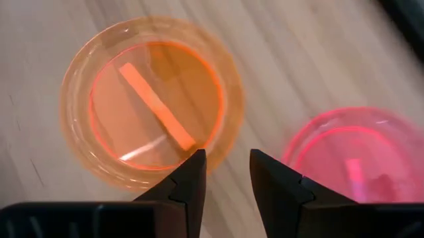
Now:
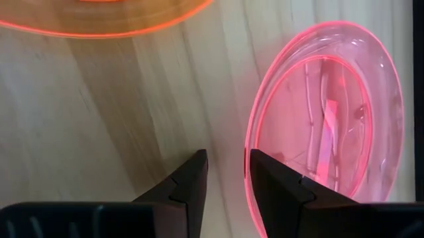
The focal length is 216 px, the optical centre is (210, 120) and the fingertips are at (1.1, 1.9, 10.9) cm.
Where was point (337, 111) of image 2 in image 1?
[362, 164]
